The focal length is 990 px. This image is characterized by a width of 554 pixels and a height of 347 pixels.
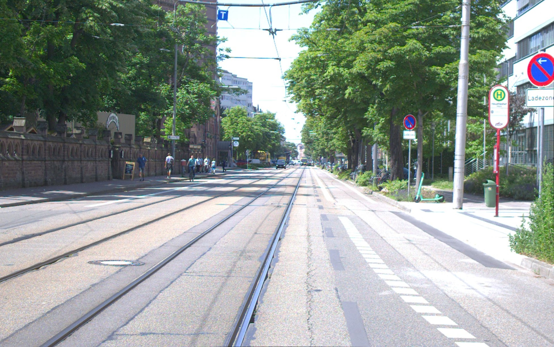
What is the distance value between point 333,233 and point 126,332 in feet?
41.1

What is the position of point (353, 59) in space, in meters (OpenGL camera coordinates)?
(3.88, 5.43, -49.08)

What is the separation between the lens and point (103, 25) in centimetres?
5248

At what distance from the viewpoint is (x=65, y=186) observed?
43.1 metres

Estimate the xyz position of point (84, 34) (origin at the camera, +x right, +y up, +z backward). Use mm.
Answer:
(-11039, 7737, -57136)

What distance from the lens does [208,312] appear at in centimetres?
987

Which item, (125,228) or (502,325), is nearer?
(502,325)

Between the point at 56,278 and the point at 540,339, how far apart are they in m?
6.14

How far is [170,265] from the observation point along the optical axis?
46.9ft

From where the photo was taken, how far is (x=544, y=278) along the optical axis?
14545mm

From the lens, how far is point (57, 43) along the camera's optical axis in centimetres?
5654

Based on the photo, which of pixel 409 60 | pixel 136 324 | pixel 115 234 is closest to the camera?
pixel 136 324

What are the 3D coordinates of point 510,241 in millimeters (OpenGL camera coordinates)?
(4543, -1376, -19115)

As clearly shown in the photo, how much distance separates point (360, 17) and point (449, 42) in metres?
4.10

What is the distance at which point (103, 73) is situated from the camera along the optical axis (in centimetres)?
5799

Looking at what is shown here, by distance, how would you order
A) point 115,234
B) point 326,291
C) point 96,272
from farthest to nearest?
point 115,234
point 96,272
point 326,291

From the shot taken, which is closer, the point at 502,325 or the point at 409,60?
the point at 502,325

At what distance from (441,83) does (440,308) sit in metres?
29.0

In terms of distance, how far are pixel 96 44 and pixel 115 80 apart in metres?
8.62

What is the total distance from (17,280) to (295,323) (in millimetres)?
4126

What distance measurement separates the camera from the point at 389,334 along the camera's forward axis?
350 inches

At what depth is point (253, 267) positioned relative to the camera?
45.9 feet

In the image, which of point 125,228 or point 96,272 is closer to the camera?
point 96,272
